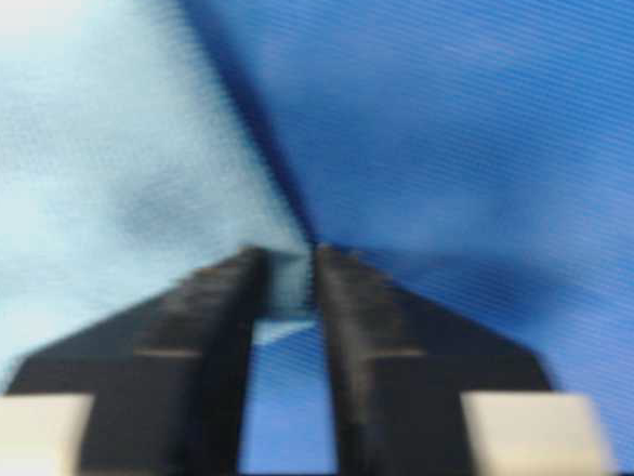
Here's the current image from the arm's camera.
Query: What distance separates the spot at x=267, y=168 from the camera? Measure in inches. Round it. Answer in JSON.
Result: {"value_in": 6}
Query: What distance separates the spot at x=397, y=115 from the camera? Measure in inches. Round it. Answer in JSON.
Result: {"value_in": 6}
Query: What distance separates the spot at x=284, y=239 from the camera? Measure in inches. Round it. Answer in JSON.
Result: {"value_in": 7}
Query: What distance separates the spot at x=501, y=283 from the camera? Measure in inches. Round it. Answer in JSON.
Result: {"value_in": 6}
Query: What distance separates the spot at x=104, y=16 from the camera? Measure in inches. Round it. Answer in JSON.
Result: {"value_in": 5}
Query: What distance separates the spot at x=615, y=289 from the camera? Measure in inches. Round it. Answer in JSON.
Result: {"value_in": 6}
